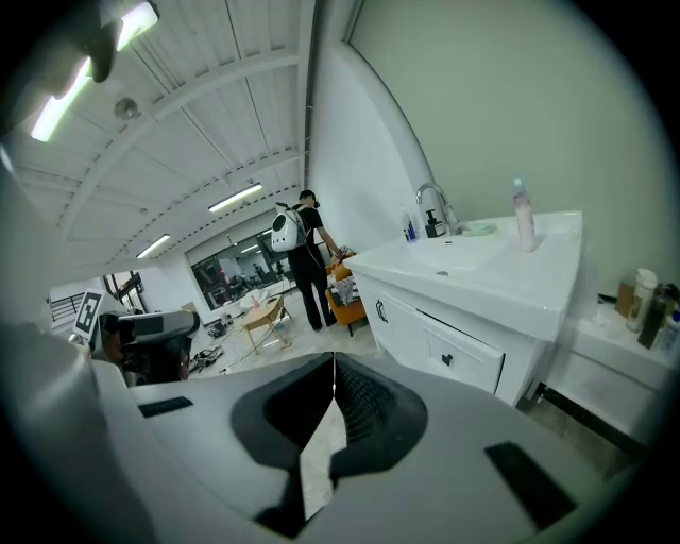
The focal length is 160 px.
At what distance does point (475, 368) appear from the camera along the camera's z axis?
0.894 feet

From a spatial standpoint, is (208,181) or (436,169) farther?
(208,181)

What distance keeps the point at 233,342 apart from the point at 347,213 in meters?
2.820

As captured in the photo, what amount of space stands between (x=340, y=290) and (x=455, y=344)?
45.37 inches

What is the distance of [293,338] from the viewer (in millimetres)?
1918

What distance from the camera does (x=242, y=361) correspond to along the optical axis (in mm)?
1716

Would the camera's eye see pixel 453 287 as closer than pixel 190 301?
Yes

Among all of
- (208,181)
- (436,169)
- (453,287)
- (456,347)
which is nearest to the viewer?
(453,287)

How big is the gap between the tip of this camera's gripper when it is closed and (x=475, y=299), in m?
0.247

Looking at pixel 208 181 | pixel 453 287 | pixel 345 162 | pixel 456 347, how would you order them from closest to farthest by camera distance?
pixel 453 287 → pixel 456 347 → pixel 345 162 → pixel 208 181

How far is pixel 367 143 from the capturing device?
1042 mm

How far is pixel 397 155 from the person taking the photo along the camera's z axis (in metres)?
0.830

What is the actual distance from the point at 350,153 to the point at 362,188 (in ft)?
1.248

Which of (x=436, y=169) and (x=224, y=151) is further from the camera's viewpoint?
(x=224, y=151)

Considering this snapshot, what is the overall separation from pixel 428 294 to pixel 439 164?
0.919 metres

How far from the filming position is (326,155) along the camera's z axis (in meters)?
1.904

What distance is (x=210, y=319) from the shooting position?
3877mm

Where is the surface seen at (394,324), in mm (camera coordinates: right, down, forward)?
(261, 230, 697)

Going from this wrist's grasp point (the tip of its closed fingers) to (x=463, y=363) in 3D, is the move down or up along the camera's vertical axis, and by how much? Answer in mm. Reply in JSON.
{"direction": "down", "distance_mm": 172}

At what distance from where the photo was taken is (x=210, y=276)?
12.360 ft

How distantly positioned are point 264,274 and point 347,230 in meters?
2.775

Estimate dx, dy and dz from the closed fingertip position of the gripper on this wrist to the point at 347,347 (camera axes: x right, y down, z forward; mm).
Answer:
(102, 629, 1307)

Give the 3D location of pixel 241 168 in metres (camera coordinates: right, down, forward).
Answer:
(-1.841, -2.040, 2.483)

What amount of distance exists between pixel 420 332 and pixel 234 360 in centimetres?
232.4

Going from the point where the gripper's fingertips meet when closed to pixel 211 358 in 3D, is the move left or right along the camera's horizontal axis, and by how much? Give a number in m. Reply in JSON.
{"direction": "left", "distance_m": 1.921}

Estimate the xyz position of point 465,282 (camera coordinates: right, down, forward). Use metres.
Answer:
(0.231, 0.014, 0.245)

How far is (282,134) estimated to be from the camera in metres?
2.089
